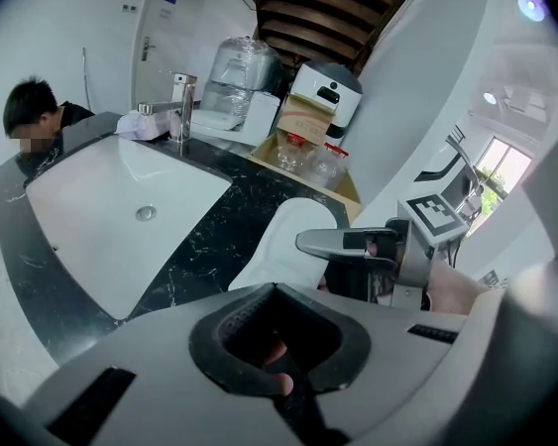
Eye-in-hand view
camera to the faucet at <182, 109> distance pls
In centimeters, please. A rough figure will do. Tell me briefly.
From where the picture was taken, the faucet at <182, 109> is about 26 centimeters away.
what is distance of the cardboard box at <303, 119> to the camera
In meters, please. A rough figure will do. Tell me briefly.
The cardboard box at <303, 119> is at a depth of 0.80 meters.
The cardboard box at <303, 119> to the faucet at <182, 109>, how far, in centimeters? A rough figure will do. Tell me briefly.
The estimated distance from the faucet at <182, 109> to the cardboard box at <303, 119> is 76 centimeters.
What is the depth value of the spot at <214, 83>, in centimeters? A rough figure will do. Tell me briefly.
In this image, the depth of the spot at <214, 83> is roughly 90 centimeters.
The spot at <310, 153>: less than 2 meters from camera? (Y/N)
Y.
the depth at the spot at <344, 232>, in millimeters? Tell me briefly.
From the viewpoint of this photo, the spot at <344, 232> is 153 millimeters away.
